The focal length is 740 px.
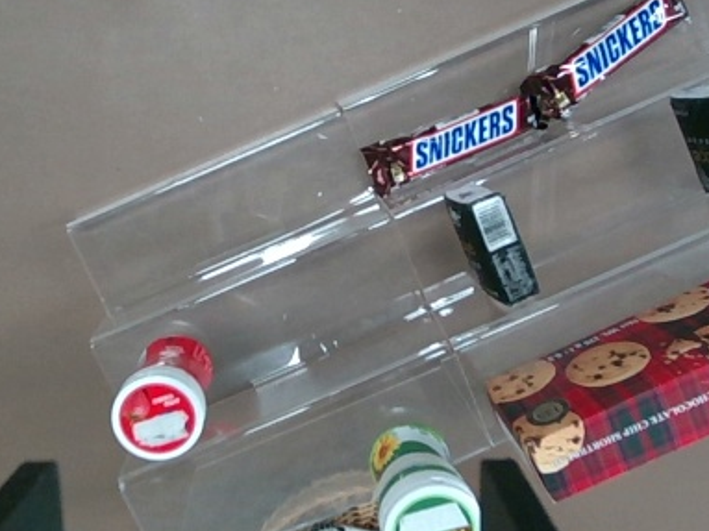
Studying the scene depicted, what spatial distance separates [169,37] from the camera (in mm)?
541

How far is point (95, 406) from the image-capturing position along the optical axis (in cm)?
59.2

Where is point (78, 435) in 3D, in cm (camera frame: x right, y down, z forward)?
(-22.2, 13.7, 59.5)

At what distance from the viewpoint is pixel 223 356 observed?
0.591 m

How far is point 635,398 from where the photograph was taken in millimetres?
378

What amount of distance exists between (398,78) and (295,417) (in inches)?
10.51

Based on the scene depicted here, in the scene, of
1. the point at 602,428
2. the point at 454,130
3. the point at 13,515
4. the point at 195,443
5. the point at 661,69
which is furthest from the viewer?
the point at 661,69

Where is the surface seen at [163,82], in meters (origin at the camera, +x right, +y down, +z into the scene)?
(-0.145, -0.140, 0.547)

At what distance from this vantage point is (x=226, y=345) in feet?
1.940

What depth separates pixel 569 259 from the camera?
601 mm

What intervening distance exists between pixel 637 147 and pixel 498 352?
0.778ft

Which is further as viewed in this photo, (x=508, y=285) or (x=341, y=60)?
(x=341, y=60)

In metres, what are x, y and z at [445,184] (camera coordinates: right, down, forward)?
(0.069, -0.062, 0.561)

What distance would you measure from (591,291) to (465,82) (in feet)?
0.668

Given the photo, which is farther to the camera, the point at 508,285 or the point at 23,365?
the point at 23,365

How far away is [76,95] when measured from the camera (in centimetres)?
54.2

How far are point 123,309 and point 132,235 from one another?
0.059 meters

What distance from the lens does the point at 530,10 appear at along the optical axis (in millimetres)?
563

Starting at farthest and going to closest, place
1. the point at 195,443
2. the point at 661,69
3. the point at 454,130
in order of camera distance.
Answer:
1. the point at 661,69
2. the point at 454,130
3. the point at 195,443

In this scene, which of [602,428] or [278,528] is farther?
[278,528]

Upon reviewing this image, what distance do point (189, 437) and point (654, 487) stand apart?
0.427 m

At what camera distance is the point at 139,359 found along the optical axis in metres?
0.533

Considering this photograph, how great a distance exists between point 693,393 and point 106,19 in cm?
46.0
